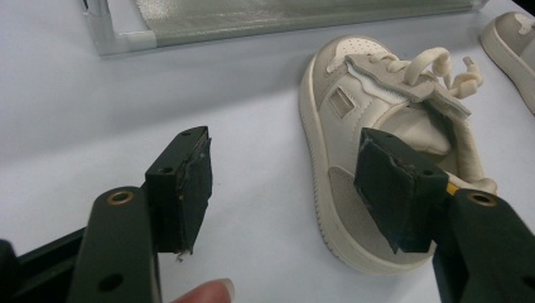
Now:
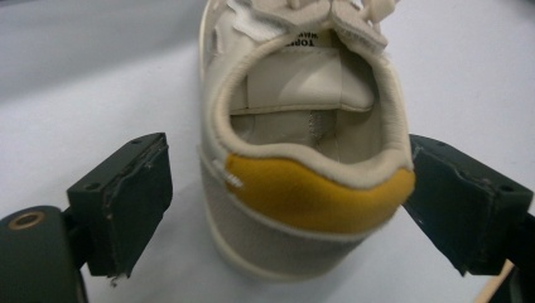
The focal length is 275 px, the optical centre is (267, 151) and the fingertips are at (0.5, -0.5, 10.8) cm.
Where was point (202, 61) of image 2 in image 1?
[314, 106]
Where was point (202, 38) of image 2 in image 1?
[311, 90]
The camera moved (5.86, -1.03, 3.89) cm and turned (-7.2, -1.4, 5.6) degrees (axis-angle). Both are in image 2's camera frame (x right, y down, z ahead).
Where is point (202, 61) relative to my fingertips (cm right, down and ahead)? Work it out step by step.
Same point in image 1: (314, 106)
Lens distortion: small
Without the rotation = (314, 106) rotated by (7.2, 1.4, -5.6) degrees = (316, 64)
Shift in x = 316 − 202 = 114 px
Pixels from centre = 316 − 267 = 49 px
Depth = (focal length × move right − pixels from centre × move ahead) ÷ shift = (275 × 5.86 − 49 × 3.89) ÷ 114 = (1611.5 − 190.61) ÷ 114 = 1420.89 ÷ 114 = 12.5 cm
Right of the camera = (x − centre x) × depth ÷ focal length = (202 − 267) × 12.5 ÷ 275 = -3.0 cm
Down from the camera = (y − centre y) × depth ÷ focal length = (61 − 151) × 12.5 ÷ 275 = -4.1 cm
Offset = (right, down, depth) − fingertips = (-3.0, -4.1, 12.5) − (0.5, -0.5, 10.8) = (-3.5, -3.6, 1.7) cm
Between the fingers? no
